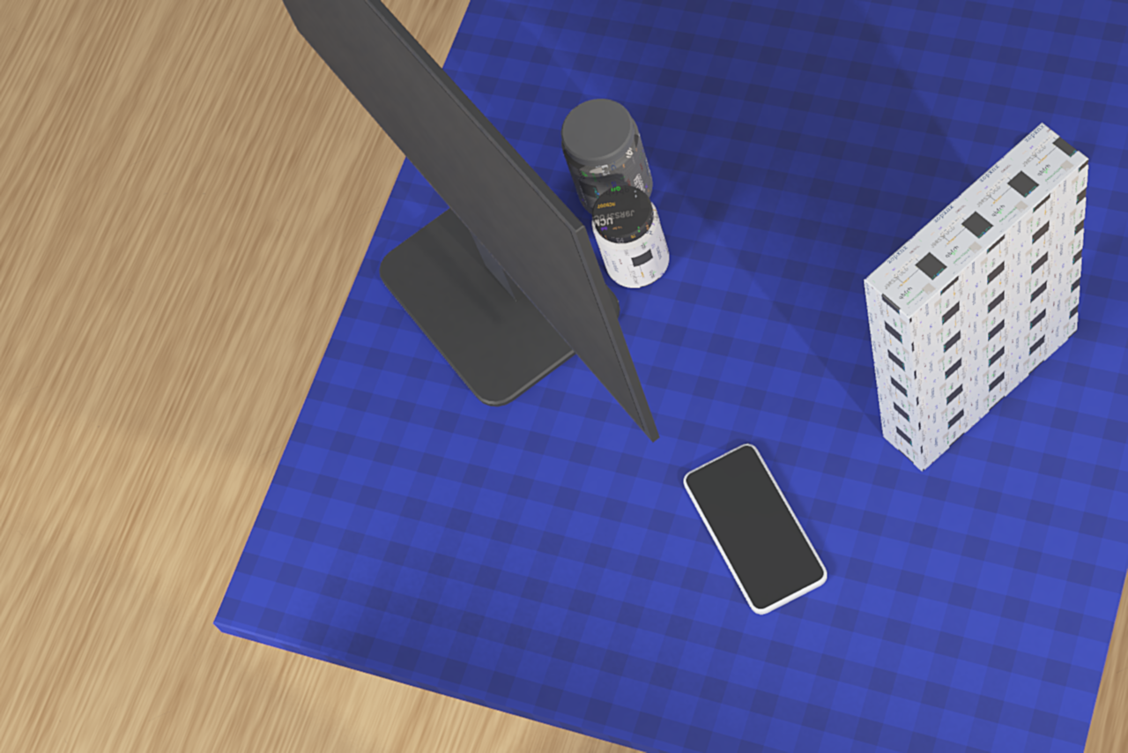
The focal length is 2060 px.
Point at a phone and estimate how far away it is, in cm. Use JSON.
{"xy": [754, 529], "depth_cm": 189.7}
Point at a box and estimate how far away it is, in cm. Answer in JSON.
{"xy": [978, 296], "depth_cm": 170.1}
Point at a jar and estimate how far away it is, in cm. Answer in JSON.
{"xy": [629, 236], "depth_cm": 195.2}
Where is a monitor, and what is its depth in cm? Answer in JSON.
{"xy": [498, 216], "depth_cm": 173.2}
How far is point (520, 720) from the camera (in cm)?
263.1
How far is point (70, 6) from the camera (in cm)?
329.5
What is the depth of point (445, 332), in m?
2.05
